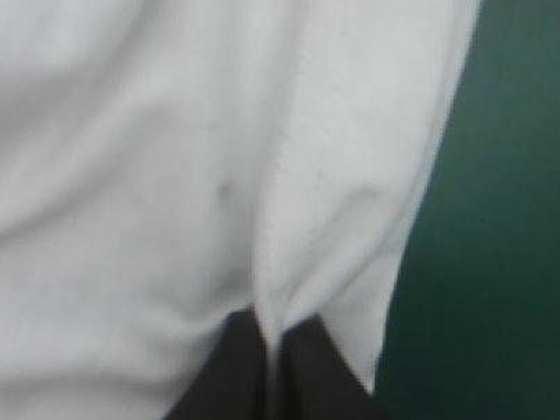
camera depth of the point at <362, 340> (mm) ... 121
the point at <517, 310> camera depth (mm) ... 121
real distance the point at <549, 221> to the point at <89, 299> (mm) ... 81
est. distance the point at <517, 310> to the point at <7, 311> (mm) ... 89
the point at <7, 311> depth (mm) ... 121
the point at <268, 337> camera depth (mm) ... 106
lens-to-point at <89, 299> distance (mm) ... 123
